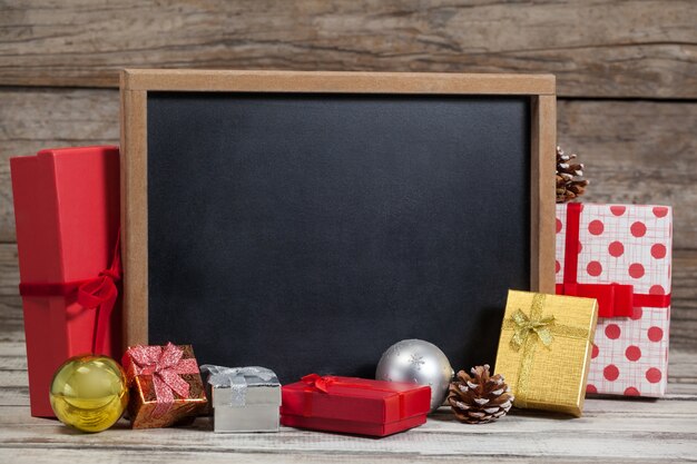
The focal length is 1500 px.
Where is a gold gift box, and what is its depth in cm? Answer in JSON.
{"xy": [547, 349], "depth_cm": 139.1}
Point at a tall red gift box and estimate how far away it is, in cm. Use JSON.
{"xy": [66, 257], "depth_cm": 135.6}
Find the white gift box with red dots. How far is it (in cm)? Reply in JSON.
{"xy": [640, 268], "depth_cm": 144.6}
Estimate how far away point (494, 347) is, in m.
1.44
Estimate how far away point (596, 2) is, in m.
1.75
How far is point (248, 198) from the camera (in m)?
1.41
